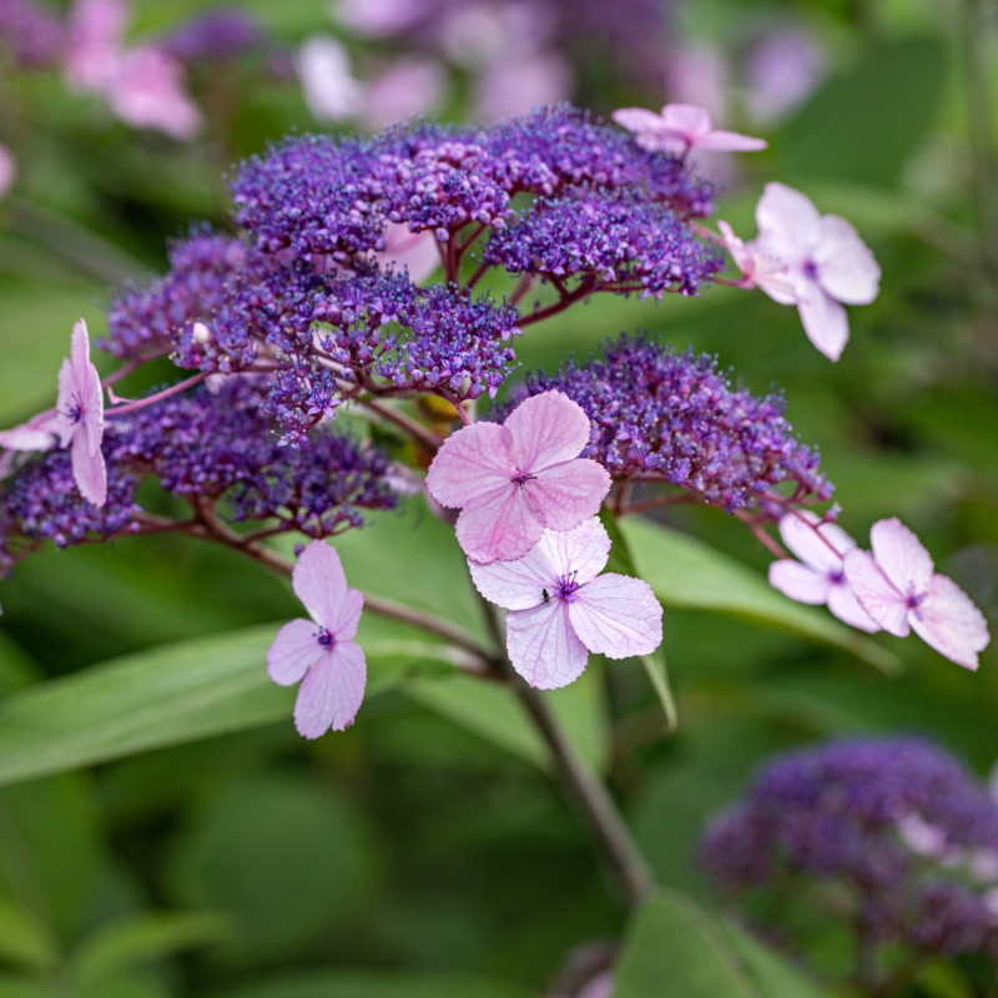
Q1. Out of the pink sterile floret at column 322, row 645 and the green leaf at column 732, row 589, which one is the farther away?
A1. Looks like the green leaf.

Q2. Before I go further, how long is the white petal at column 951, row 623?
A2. About 0.6 in.

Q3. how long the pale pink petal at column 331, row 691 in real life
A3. About 0.6 in.

